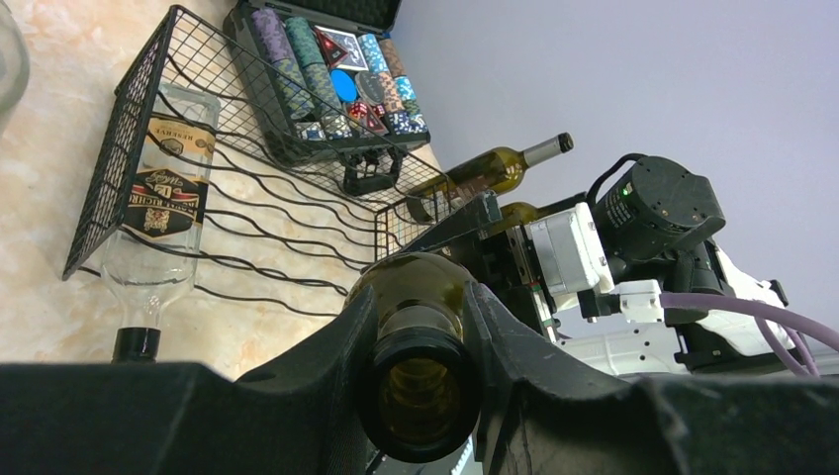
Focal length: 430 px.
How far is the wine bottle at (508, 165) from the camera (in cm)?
69.6
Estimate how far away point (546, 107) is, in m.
0.825
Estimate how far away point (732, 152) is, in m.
0.705
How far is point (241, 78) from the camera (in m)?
0.551
